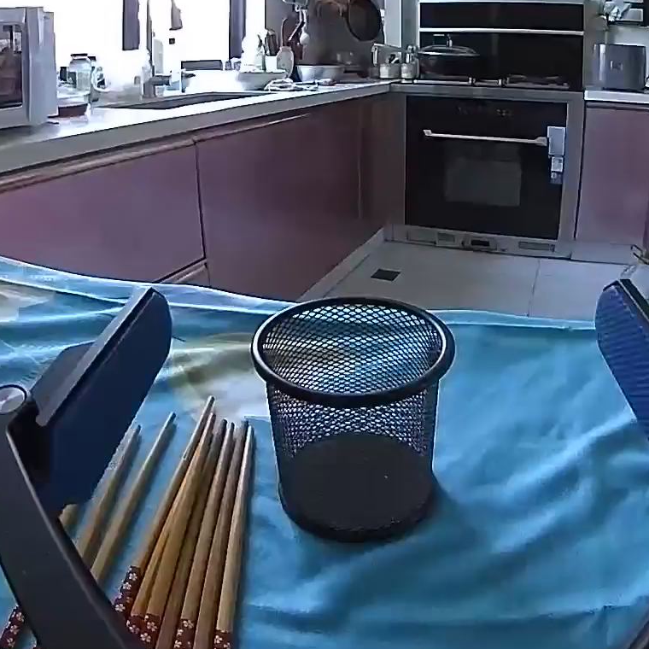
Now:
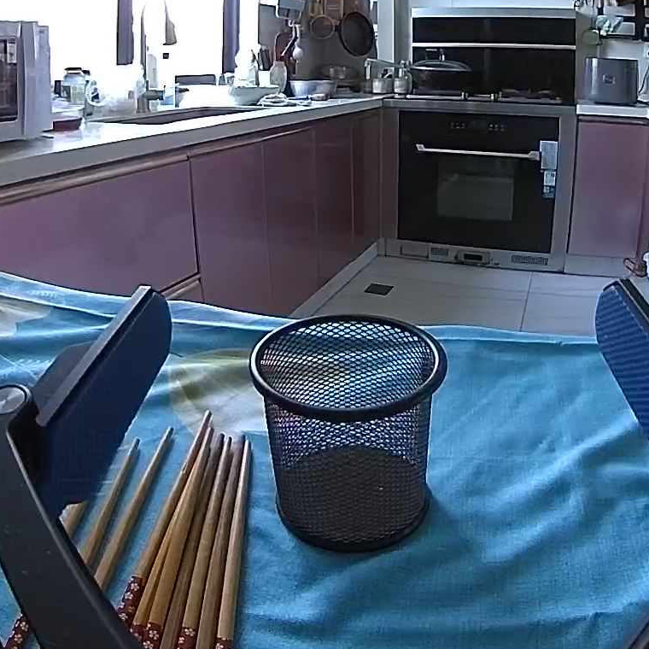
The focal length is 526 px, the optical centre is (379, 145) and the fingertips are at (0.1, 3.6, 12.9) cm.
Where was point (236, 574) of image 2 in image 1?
[237, 564]
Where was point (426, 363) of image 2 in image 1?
[433, 348]
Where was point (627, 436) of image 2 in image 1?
[636, 426]
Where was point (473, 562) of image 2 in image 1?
[481, 552]
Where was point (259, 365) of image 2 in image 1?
[261, 349]
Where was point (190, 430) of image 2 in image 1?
[193, 416]
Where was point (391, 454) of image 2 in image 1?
[397, 441]
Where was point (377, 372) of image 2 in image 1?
[382, 357]
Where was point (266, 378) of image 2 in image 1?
[269, 363]
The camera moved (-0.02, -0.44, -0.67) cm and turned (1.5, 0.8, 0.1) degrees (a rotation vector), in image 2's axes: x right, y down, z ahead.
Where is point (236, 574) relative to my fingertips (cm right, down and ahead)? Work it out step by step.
In image 1: (237, 564)
Lens distortion: too large to triangulate
Depth by eye ≈ 17.7 cm
Right of the camera ≈ -6.7 cm
Down from the camera ≈ 20.0 cm
From the fingertips = (right, down, depth) - fingertips = (-6.7, 20.0, 17.7) - (0.1, 3.6, 12.9) = (-6.8, 16.4, 4.8) cm
Between the fingers? no
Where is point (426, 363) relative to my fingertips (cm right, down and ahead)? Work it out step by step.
In image 1: (433, 348)
Lens distortion: too large to triangulate
Depth by eye ≈ 23.2 cm
Right of the camera ≈ 2.2 cm
Down from the camera ≈ 10.3 cm
From the fingertips = (right, down, depth) - fingertips = (2.2, 10.3, 23.2) - (0.1, 3.6, 12.9) = (2.1, 6.7, 10.3) cm
Between the fingers? no
